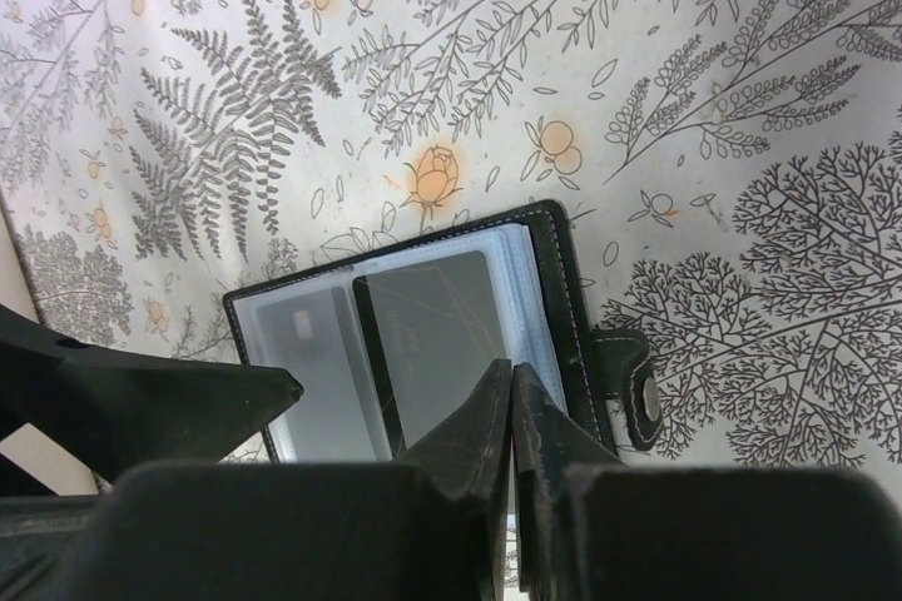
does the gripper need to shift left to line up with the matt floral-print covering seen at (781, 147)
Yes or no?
no
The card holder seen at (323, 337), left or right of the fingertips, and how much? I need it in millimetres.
left by 71 millimetres
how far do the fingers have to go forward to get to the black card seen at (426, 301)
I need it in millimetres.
32 millimetres
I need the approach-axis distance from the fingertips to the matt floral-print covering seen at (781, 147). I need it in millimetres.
34 millimetres
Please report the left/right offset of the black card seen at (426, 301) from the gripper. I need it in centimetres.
left by 2.8 centimetres
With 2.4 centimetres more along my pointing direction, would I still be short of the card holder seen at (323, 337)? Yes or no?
yes
